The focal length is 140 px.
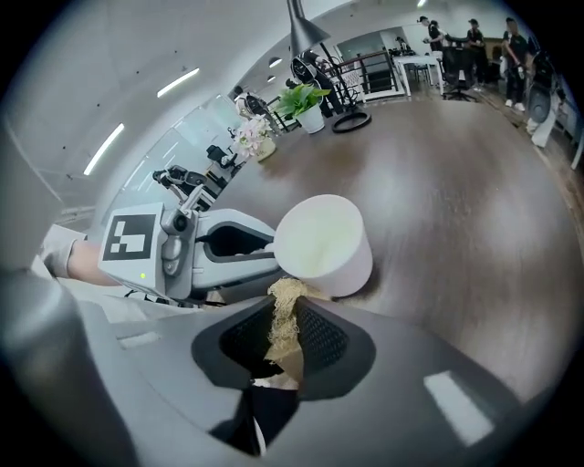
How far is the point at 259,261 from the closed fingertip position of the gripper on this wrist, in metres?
0.043

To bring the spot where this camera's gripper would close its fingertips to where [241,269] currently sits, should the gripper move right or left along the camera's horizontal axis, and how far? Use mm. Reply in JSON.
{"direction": "left", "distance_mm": 41}

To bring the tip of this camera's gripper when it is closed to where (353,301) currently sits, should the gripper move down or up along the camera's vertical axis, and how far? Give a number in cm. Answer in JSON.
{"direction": "down", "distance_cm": 3.3}

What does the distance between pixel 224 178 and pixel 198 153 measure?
1059mm

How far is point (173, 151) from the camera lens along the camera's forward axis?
8.997ft

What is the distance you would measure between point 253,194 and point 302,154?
0.707 feet

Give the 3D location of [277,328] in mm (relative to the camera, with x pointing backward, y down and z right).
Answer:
(-100, 83, -10)

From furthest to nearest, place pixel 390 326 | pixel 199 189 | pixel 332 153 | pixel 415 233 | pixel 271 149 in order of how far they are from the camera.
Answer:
pixel 199 189
pixel 271 149
pixel 332 153
pixel 415 233
pixel 390 326

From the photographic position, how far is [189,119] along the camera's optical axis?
272.0 centimetres

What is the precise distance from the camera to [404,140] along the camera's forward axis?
0.224m

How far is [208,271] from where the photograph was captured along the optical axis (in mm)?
125

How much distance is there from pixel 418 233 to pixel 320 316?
0.539ft

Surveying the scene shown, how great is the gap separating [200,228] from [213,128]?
4825 millimetres

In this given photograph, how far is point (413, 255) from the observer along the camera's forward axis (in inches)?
5.12

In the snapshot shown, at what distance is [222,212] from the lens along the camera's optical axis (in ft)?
0.537

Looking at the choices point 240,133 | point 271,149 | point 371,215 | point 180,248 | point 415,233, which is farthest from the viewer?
point 271,149

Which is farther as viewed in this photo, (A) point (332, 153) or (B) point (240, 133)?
(B) point (240, 133)

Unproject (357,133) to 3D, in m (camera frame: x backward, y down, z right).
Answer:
(-0.332, -0.278, 0.196)

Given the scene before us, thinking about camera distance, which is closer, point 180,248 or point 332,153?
point 180,248

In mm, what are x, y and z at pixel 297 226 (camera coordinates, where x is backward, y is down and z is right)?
(-125, -2, 7)

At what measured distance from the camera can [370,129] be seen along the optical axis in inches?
12.15

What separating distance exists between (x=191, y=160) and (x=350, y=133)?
4.331 metres

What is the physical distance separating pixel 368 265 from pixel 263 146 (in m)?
0.662

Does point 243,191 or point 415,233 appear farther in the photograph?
point 243,191

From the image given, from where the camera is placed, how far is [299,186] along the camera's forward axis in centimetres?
33.0

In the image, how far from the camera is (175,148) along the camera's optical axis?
9.002 ft

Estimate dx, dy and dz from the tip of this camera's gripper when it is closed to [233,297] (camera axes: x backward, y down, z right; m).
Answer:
(-0.141, 0.084, -0.106)
